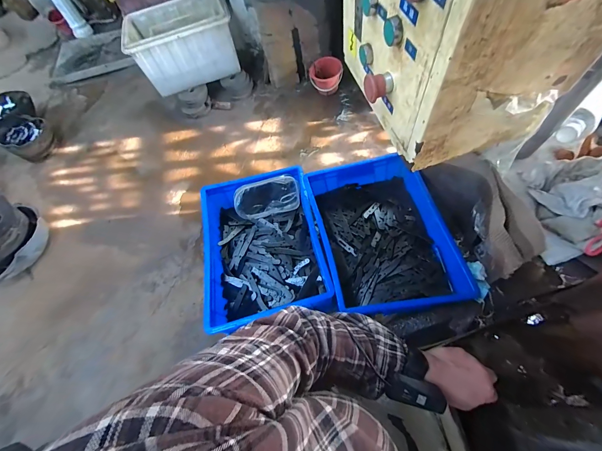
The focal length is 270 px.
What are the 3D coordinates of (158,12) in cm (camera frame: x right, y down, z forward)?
(-99.9, -150.1, 191.1)

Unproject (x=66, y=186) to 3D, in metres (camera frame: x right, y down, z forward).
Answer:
(-1.505, -0.254, 1.748)

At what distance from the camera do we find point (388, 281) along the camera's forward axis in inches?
26.69

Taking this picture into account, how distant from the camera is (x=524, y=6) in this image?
0.733 ft

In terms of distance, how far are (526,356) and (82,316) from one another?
1830 mm

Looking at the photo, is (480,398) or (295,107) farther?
(295,107)

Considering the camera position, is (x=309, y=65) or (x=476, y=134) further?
(x=309, y=65)

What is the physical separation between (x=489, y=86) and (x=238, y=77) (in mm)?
2045

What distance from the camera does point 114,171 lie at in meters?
1.95

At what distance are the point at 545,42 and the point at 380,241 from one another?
51.2 cm

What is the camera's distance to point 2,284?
1565 mm

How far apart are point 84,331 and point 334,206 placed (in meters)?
1.47

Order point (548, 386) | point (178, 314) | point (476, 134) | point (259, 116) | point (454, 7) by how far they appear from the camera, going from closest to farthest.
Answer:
point (454, 7) → point (476, 134) → point (548, 386) → point (178, 314) → point (259, 116)

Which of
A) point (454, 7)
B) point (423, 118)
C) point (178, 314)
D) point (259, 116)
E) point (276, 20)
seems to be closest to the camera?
point (454, 7)

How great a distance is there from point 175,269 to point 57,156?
1.44 meters

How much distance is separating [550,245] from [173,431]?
1.888ft

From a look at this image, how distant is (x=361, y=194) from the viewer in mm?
809

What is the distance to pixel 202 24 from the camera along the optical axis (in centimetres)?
169.7

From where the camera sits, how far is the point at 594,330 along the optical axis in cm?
38.6

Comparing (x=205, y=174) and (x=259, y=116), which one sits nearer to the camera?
(x=205, y=174)

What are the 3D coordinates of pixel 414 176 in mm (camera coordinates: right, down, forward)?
(304, -131, 725)

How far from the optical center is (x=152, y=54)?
1711mm

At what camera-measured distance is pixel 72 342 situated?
1.38m
